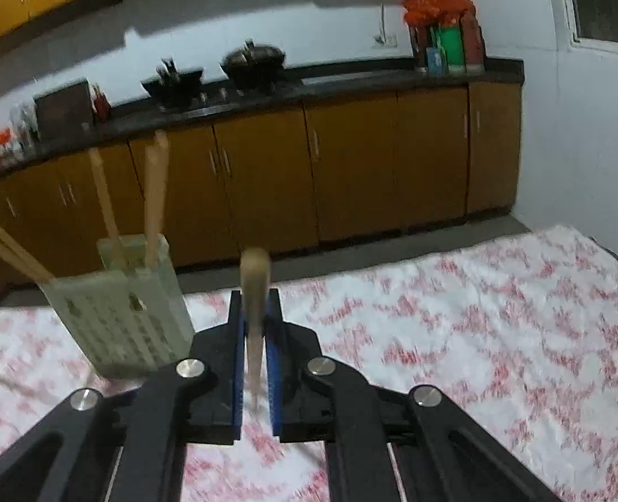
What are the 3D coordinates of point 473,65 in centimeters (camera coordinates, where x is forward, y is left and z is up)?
(158.9, -98.5, 100.0)

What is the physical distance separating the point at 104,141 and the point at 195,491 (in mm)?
1437

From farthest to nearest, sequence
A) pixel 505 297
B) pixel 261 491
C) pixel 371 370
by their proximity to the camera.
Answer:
pixel 505 297 > pixel 371 370 > pixel 261 491

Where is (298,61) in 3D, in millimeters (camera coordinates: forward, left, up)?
(1703, 31, 1044)

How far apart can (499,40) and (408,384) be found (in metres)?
1.930

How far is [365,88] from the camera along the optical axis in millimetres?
1310

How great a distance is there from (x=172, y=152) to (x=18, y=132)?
126.9 centimetres

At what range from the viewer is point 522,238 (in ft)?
1.652

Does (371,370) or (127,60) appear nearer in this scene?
(371,370)

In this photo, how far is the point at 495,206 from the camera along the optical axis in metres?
1.712

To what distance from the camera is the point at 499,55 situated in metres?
1.470

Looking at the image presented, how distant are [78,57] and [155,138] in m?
0.971

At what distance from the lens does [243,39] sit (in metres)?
1.593

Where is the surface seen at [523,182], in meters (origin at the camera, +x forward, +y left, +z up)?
(1.620, -1.209, 0.339)

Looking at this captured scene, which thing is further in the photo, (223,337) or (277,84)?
(277,84)

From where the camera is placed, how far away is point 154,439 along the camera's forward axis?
0.186ft

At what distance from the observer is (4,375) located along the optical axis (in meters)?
0.305

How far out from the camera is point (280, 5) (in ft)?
5.007

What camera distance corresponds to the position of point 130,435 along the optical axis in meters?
0.056

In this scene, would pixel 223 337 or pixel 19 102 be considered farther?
pixel 19 102

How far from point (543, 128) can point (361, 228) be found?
3.549 feet

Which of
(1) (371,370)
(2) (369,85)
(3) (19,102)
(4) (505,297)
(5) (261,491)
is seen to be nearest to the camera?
(5) (261,491)

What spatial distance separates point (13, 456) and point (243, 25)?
6.527ft
